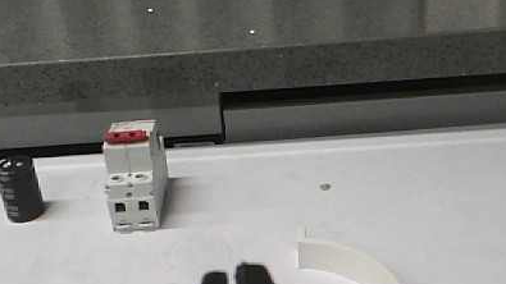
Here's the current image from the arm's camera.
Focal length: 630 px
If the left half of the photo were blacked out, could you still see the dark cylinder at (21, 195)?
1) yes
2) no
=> 2) no
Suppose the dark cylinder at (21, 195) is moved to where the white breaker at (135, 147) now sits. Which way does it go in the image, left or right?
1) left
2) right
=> 2) right
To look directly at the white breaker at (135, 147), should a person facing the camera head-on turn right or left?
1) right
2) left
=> 1) right
